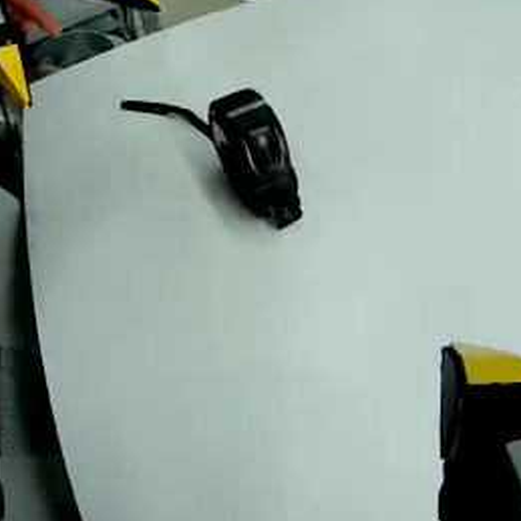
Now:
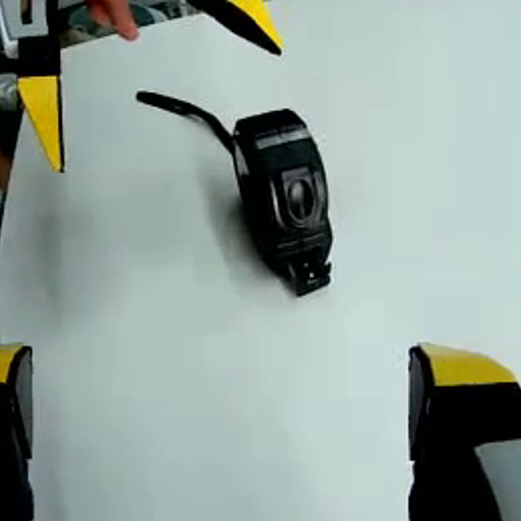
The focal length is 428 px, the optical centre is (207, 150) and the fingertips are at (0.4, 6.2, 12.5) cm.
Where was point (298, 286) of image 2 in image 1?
[277, 221]
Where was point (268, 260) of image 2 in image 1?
[251, 206]
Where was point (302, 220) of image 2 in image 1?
[272, 165]
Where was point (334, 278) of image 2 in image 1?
[306, 211]
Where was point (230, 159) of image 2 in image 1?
[208, 140]
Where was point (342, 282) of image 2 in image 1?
[315, 217]
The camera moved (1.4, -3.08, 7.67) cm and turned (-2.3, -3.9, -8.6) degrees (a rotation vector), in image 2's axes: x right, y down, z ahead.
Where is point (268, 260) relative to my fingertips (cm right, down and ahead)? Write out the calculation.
In image 1: (251, 206)
Lens distortion: small
With the camera's turn undone = (251, 206) rotated by (2.3, 3.9, 8.6) degrees = (273, 197)
Parallax in y = 197 − 260 = -63 px
Pixels from centre = 197 − 150 = 47 px
Depth = (focal length × move down − pixels from centre × move ahead) / parallax = (428 × (-3.08) − 47 × 7.67) / (-63) = (-1318.24 − 360.49) / (-63) = -1678.73 / (-63) = 26.6 cm
Right of the camera ≈ 3.9 cm
Down from the camera ≈ 7.1 cm
From the fingertips = (right, down, depth) − fingertips = (3.9, 7.1, 26.6) − (0.4, 6.2, 12.5) = (3.5, 0.9, 14.1) cm
Between the fingers? no
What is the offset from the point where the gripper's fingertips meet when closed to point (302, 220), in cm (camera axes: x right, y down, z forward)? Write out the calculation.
In image 1: (272, 165)
Lens distortion: small
With the camera's turn undone = (272, 165) rotated by (2.3, 3.9, 8.6) degrees = (300, 160)
Parallax in y = 160 − 220 = -60 px
Pixels from centre = 160 − 150 = 10 px
Depth = (focal length × move down − pixels from centre × move ahead) / parallax = (428 × (-3.08) − 10 × 7.67) / (-60) = (-1318.24 − 76.7) / (-60) = -1394.94 / (-60) = 23.2 cm
Right of the camera ≈ 5.3 cm
Down from the camera ≈ 3.9 cm
From the fingertips = (right, down, depth) − fingertips = (5.3, 3.9, 23.2) − (0.4, 6.2, 12.5) = (4.9, -2.3, 10.7) cm
Between the fingers? no
